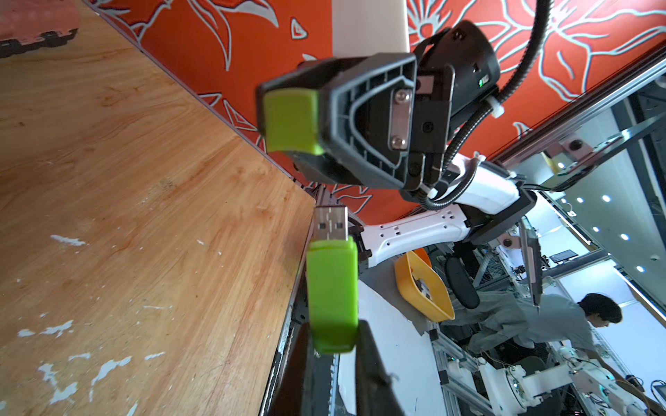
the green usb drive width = 1.9 centimeters.
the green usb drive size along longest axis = 5.4 centimeters.
